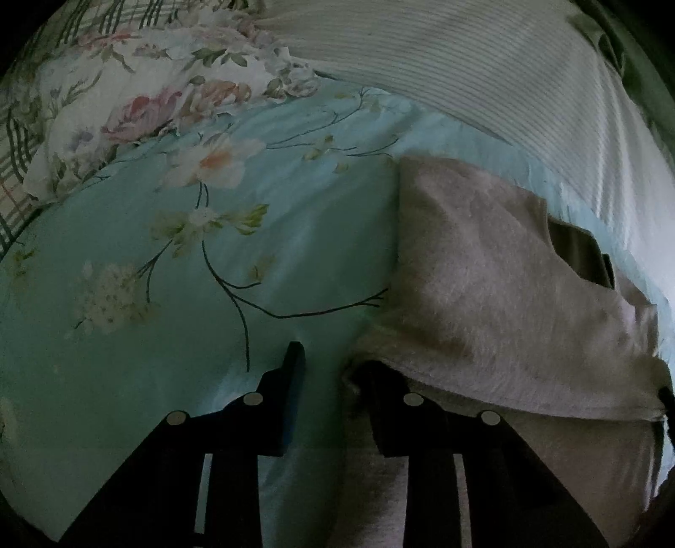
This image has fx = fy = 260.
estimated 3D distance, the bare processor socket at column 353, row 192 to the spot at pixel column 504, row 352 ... bare processor socket not visible
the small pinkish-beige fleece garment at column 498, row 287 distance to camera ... 0.134 m
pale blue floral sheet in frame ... YES
